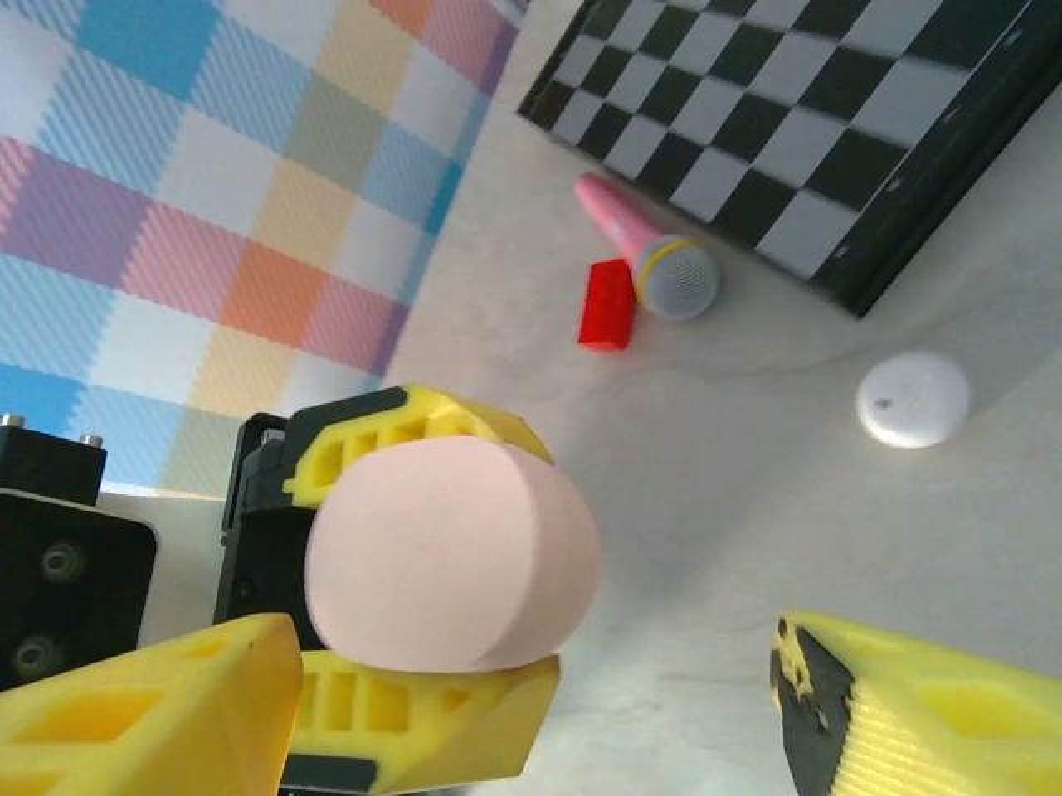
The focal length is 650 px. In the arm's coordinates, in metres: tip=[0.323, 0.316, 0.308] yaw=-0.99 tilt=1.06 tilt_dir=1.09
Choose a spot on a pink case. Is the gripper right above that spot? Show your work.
Pink case: pixel (452, 556)
Going straight down, the gripper lands at: (953, 665)
Gap right in the picture ≈ -0.017 m
Gap up in the picture ≈ 0.015 m
Picture right, in the arm's axes = (cos(yaw), sin(yaw)) = (cos(-0.99), sin(-0.99)) = (0.549, -0.836)
Picture up, in the arm's axes = (-sin(yaw), cos(yaw)) = (0.836, 0.549)
Move = gap right × picture right + gap up × picture up = -0.017 × (0.549, -0.836) + 0.015 × (0.836, 0.549) = (0.003, 0.022) m
Target = tip + move = (0.323, 0.316) + (0.003, 0.022) = (0.326, 0.338) m
Distance to move = √(0.003² + 0.022²) = 0.022 m
Lined up (within 0.02 m)? 0.022 ≥ 0.02, so no
